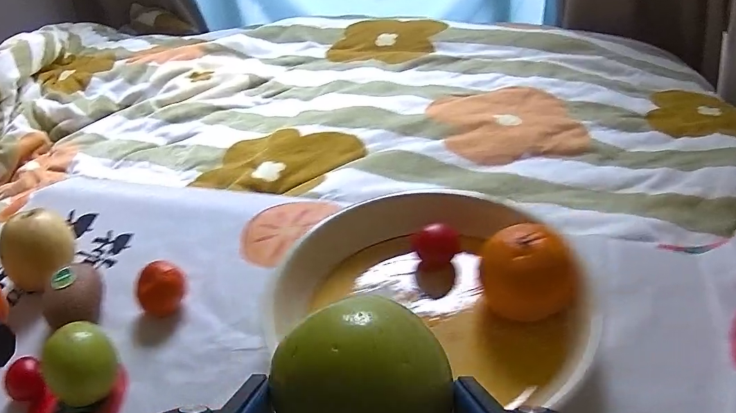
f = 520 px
(1) What depth would a depth sensor at the camera report for the flowered quilt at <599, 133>? Round it. Spell it out.
Solution: Eighty centimetres.
(2) Width of the small red fruit at <438, 242> please. Round it. Spell it out.
Solution: Three centimetres.
(3) distance camera the green apple at <360, 376>
Round it. Spell it out.
Solution: Twelve centimetres.
